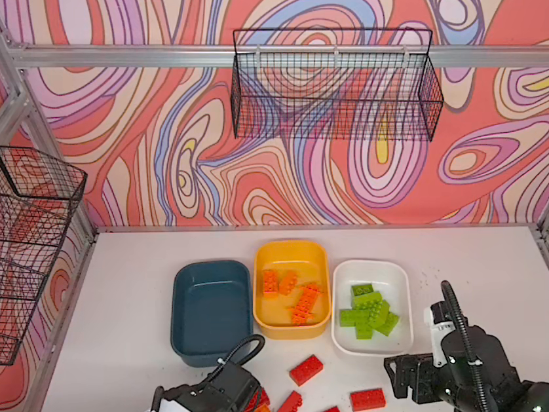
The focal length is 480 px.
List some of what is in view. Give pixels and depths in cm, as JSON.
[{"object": "orange lego chassis plate", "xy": [304, 304], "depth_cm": 106.1}, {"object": "green lego brick", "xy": [368, 304], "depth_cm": 105.8}, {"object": "green lego brick", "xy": [386, 327], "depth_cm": 102.4}, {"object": "long green lego brick", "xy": [348, 318], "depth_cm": 104.3}, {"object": "red lego brick upright", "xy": [293, 400], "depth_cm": 91.4}, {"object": "red lego brick", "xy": [371, 399], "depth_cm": 91.9}]
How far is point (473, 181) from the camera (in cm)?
118.8
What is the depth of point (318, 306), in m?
1.08
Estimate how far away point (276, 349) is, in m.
1.01
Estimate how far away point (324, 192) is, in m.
1.22
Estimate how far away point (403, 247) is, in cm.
121.0
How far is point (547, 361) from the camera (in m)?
0.99
